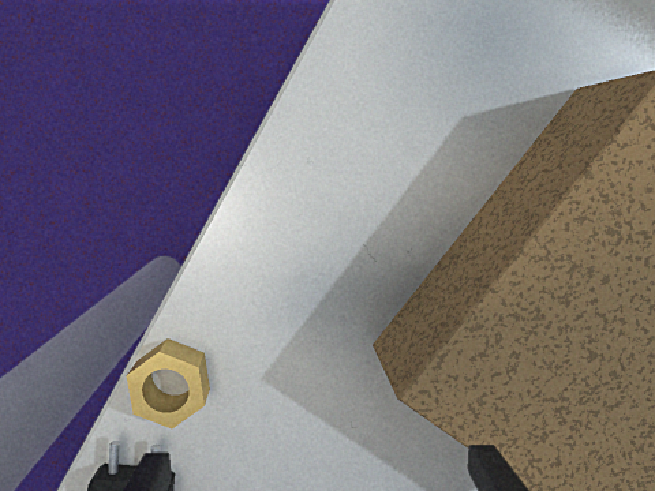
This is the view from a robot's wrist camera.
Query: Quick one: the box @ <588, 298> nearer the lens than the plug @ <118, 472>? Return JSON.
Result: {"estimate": true}
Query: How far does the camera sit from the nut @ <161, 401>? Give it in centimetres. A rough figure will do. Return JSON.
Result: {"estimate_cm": 23}
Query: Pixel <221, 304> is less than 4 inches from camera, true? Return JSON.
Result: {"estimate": false}
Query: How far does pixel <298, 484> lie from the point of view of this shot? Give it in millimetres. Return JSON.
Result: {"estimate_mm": 252}
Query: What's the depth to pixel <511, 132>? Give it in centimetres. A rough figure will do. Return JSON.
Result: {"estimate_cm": 23}
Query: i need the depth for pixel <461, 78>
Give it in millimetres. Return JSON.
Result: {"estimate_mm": 224}
